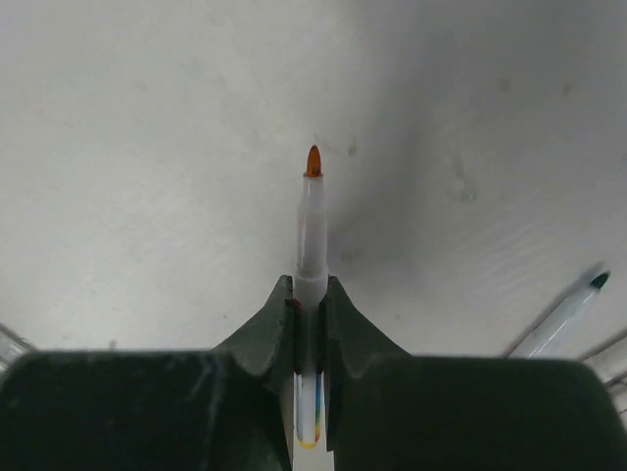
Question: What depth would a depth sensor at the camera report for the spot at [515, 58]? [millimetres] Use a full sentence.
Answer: In camera coordinates, the spot at [515, 58] has a depth of 105 mm.

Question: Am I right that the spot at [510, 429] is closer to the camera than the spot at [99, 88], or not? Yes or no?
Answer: yes

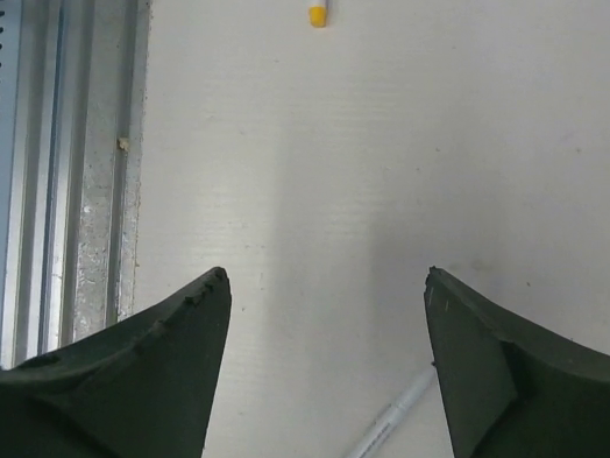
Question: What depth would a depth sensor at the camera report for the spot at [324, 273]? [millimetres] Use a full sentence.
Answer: In camera coordinates, the spot at [324, 273] has a depth of 259 mm.

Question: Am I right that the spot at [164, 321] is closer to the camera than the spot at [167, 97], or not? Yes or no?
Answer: yes

